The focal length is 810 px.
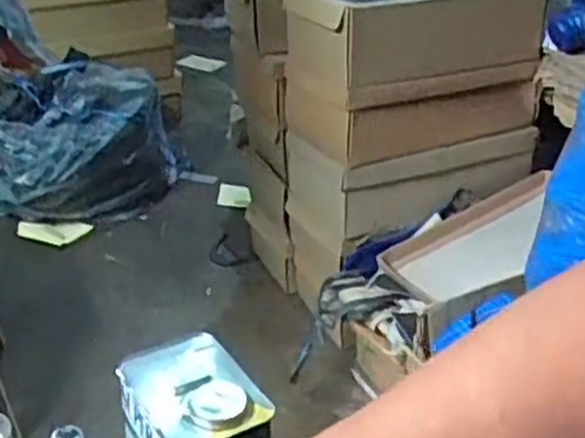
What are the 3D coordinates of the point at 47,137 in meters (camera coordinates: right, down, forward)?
(-0.441, -0.147, 1.472)

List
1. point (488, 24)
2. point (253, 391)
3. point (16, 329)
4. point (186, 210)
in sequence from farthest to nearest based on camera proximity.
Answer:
point (186, 210) > point (16, 329) > point (488, 24) > point (253, 391)

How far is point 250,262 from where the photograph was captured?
56.40 inches

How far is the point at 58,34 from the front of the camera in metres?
1.660

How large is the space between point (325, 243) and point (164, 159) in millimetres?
566

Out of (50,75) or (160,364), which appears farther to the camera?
(50,75)

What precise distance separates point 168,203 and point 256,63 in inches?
16.96

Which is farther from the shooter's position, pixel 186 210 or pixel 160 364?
pixel 186 210

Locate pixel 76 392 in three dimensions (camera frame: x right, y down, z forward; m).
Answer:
(-0.294, 0.237, 1.112)

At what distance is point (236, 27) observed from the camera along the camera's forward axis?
1268 mm

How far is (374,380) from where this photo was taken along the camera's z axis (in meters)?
1.149

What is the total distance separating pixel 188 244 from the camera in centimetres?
146.3

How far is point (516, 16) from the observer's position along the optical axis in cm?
106.9

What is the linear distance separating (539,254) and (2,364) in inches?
28.98

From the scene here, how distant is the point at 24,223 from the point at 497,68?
2.902ft

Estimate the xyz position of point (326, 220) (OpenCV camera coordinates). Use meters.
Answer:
(0.047, 0.002, 1.118)

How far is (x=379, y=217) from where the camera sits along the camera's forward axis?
1.101 m

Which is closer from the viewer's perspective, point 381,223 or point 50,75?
point 381,223

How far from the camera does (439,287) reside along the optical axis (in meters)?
1.095

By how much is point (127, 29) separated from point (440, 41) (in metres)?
0.891

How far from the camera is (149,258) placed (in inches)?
55.24

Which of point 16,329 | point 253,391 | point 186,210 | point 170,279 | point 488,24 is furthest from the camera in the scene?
point 186,210

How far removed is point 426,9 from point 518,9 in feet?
0.484
